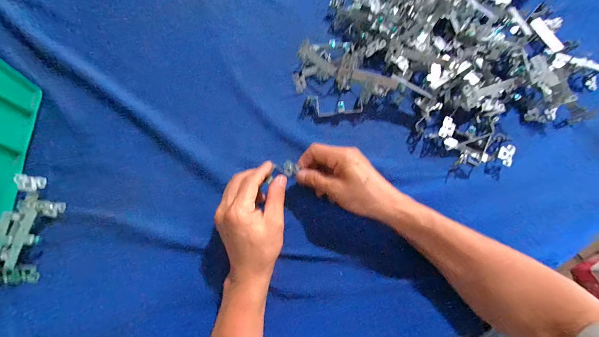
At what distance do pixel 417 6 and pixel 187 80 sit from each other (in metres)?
0.401

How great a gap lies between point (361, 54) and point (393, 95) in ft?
0.291

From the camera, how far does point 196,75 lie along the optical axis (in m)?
0.448

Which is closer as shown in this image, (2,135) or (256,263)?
(256,263)

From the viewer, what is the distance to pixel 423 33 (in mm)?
448

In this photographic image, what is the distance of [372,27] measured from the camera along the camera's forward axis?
0.440 meters

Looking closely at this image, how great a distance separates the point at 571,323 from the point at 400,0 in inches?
19.10

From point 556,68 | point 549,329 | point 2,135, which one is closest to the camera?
point 549,329

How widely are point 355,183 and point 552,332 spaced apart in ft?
0.813

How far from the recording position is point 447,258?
312 millimetres

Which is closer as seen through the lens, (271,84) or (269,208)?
(269,208)

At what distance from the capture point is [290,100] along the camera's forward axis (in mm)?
437

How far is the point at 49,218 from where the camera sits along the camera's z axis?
0.363 m

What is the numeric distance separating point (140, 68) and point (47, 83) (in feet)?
0.487

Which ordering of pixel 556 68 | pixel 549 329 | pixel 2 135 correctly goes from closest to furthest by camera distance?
pixel 549 329, pixel 2 135, pixel 556 68

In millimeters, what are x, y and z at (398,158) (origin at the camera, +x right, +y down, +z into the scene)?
(161, -17, 427)

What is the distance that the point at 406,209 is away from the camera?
311 mm

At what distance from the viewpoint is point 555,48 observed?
43.5 cm

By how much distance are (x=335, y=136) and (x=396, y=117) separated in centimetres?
10.8

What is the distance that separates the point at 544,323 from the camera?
0.273 meters

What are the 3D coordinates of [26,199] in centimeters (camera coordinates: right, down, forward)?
(-38.5, 4.4, 37.1)

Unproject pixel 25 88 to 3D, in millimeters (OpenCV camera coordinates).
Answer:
(-423, -123, 406)

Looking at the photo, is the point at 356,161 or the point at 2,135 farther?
the point at 2,135
